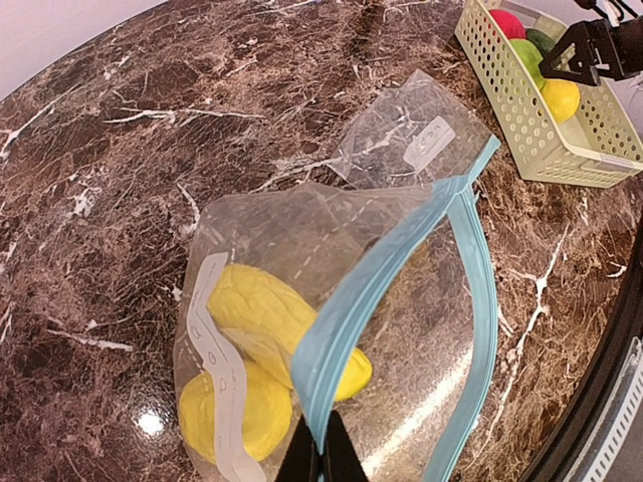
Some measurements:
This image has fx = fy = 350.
how much further is point (x=217, y=437) than point (x=325, y=443) from the cam
Answer:
102 millimeters
How far is point (x=325, y=443) located from point (x=162, y=384)?
Answer:
200 millimeters
Estimate the camera's range to point (x=162, y=384).
Answer:
227 millimeters
Point (x=66, y=36) further away than point (x=100, y=194)?
Answer:
yep
